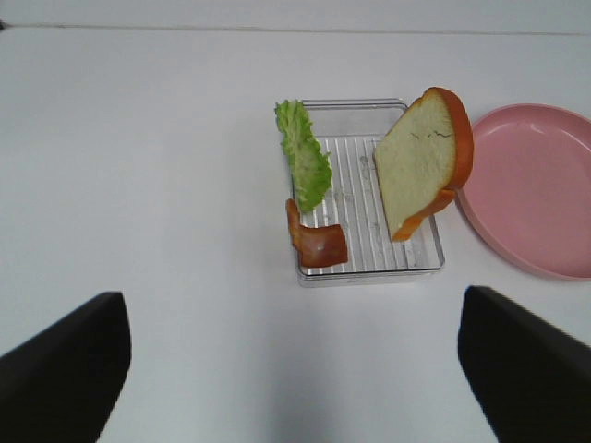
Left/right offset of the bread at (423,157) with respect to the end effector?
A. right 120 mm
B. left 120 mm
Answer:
A
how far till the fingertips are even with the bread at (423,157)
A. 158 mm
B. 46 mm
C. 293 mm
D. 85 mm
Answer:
C
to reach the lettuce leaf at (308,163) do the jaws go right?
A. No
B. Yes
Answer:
B
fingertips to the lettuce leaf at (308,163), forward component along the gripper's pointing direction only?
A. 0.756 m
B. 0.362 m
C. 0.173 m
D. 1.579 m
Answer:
B
